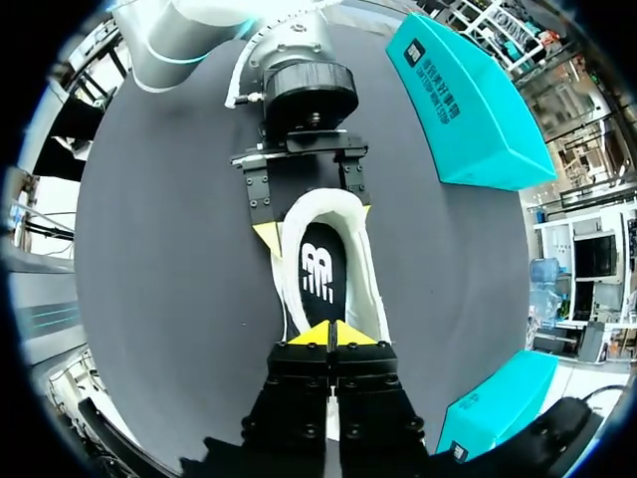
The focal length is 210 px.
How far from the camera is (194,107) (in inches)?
8.52

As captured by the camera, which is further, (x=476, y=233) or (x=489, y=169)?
(x=476, y=233)

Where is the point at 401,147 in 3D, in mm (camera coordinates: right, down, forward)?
(104, -150, 287)

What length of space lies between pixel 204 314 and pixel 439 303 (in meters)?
0.318

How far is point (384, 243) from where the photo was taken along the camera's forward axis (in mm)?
263

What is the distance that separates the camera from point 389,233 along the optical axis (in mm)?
266

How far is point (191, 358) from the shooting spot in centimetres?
18.9

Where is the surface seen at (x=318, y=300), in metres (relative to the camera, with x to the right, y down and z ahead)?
(-0.016, 0.054, 0.199)

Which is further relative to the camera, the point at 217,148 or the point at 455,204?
the point at 455,204

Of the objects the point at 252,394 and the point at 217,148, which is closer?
the point at 252,394

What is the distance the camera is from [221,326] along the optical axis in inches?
8.09

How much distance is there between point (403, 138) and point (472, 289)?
0.275 meters

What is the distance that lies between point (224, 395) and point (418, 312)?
291 millimetres

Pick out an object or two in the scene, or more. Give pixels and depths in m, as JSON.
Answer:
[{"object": "black insole", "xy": [317, 272], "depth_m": 0.201}]

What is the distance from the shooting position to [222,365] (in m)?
0.199

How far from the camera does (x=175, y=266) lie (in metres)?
0.198

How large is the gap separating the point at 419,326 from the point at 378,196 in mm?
190

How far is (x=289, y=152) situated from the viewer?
0.171 metres
